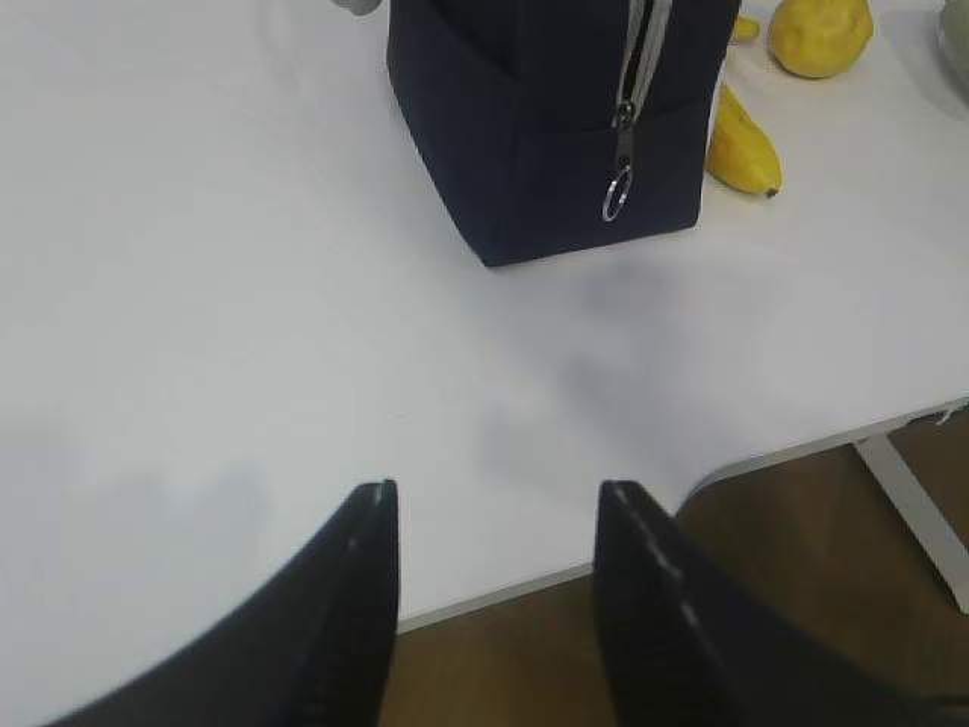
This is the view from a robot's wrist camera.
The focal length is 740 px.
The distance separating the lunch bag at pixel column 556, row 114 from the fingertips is 0.280 m.
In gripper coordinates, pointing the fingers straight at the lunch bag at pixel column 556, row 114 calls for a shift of 0.031 m to the right and 0.045 m up.
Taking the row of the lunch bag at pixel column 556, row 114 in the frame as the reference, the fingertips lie below it.
